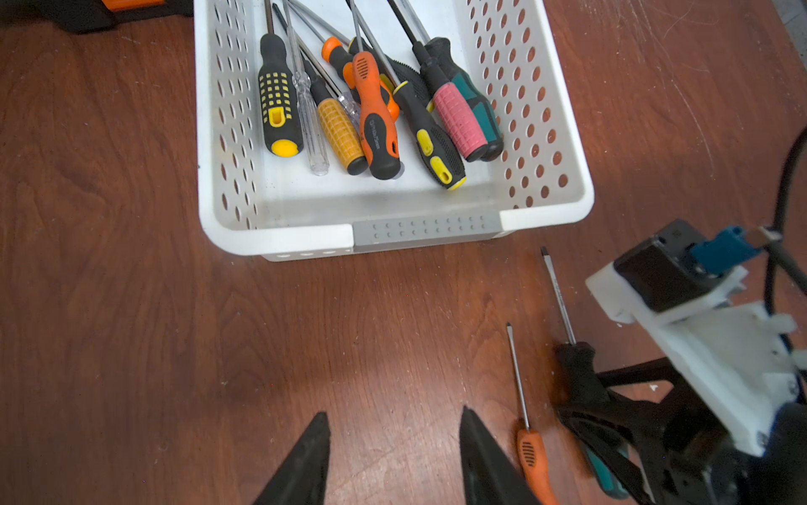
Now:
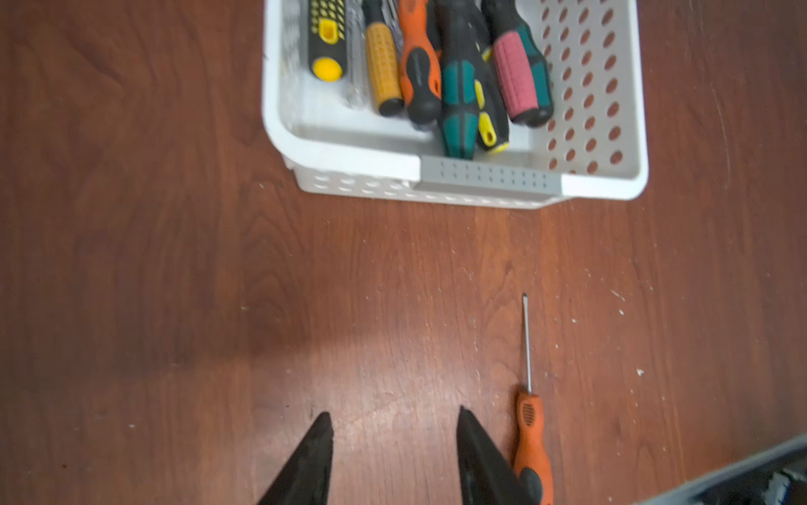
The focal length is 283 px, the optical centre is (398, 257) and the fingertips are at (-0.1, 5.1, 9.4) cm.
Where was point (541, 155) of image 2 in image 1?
[501, 184]
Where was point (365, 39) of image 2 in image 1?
[320, 114]
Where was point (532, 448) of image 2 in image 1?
[538, 491]
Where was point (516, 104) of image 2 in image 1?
[465, 144]
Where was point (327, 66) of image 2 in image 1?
[283, 145]
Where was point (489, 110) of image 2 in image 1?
[439, 155]
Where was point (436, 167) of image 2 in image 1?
[368, 231]
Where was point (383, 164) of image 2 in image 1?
[319, 238]
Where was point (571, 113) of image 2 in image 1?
[519, 143]
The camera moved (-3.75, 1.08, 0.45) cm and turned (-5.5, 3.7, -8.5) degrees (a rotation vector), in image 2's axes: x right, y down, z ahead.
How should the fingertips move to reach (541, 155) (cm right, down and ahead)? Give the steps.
Same point in image 1: (501, 184)
Lens distortion: small
With the camera's turn undone = (501, 184) rotated by (5.5, -3.7, 8.5) degrees = (495, 171)
Parallax in x = 495 − 541 = -46 px
Pixels from centre = 495 − 398 = 97 px
Depth = (focal length × move right − pixels from centre × move ahead) / parallax = (283 × (-3.75) − 97 × 0.45) / (-46) = (-1061.25 − 43.65) / (-46) = -1104.9 / (-46) = 24.0 cm
Right of the camera ≈ 12.2 cm
Down from the camera ≈ -8.1 cm
From the fingertips = (right, down, depth) − fingertips = (12.2, -8.1, 24.0) − (-0.1, 5.1, 9.4) = (12.3, -13.2, 14.6) cm
Between the fingers? no
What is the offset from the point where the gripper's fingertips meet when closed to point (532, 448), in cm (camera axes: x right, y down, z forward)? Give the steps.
Same point in image 1: (538, 491)
Lens distortion: small
With the camera's turn undone = (538, 491) rotated by (5.5, -3.7, 8.5) degrees = (477, 458)
Parallax in x = 477 − 532 = -55 px
Pixels from centre = 477 − 398 = 79 px
Depth = (focal length × move right − pixels from centre × move ahead) / parallax = (283 × (-3.75) − 79 × 0.45) / (-55) = (-1061.25 − 35.55) / (-55) = -1096.8 / (-55) = 19.9 cm
Right of the camera ≈ 9.5 cm
Down from the camera ≈ 12.5 cm
From the fingertips = (right, down, depth) − fingertips = (9.5, 12.5, 19.9) − (-0.1, 5.1, 9.4) = (9.6, 7.4, 10.5) cm
Between the fingers? no
